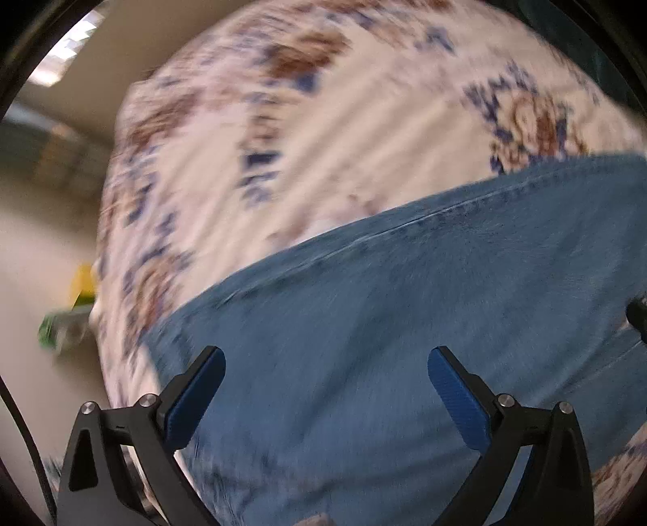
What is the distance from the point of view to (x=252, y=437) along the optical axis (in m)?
0.198

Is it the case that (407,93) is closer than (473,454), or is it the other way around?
(473,454)

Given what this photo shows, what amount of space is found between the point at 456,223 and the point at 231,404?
0.263 metres

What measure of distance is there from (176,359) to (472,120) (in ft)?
1.351

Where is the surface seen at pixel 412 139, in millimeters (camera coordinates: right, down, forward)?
(77, -125, 194)

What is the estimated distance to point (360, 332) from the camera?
0.184 m

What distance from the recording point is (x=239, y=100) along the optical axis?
0.893ft

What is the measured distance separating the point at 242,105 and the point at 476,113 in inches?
11.53

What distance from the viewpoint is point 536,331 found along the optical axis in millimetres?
140

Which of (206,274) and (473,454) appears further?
(206,274)

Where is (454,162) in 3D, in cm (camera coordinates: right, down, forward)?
(11.1, -10.0, 18.1)

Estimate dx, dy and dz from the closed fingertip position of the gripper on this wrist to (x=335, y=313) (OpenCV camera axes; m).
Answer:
(0.006, -0.005, 0.060)

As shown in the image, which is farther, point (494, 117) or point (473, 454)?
point (494, 117)

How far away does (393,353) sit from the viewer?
0.572 ft

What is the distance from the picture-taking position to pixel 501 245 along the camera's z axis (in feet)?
0.527

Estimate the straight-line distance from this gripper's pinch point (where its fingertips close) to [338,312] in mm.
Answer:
61

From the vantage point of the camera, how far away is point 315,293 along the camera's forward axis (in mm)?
198

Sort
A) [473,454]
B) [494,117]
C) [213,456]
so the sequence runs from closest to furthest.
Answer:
[473,454] < [494,117] < [213,456]

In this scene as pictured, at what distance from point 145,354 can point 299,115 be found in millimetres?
368

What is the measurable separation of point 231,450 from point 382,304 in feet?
0.729

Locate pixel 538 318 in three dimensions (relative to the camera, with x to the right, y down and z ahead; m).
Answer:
(0.167, 0.034, 0.141)

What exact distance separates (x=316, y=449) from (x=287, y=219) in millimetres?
210

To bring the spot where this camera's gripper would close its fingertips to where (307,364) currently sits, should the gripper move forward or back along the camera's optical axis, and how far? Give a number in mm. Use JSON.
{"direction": "forward", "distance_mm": 61}

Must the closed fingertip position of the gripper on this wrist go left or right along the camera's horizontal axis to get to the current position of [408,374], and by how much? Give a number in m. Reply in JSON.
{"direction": "right", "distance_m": 0.060}

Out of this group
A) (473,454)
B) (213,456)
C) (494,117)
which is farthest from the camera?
(213,456)

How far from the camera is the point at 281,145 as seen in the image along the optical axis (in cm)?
23.3

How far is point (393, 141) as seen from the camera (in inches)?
7.82
